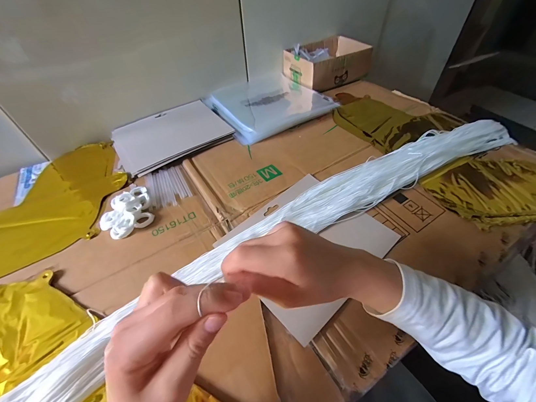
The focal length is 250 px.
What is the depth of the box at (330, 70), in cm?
64.6
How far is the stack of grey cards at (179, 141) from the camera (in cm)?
50.6
